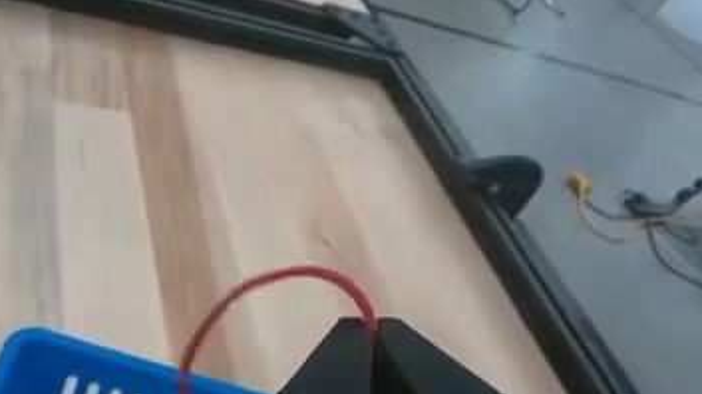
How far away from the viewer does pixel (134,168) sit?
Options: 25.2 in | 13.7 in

13.7 in

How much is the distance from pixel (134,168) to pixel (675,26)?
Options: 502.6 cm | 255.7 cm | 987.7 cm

502.6 cm

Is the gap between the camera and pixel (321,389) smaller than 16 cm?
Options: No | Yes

Yes

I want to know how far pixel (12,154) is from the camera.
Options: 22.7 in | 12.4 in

12.4 in

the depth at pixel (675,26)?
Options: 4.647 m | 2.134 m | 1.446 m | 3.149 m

4.647 m

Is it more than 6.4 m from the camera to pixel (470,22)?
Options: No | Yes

No

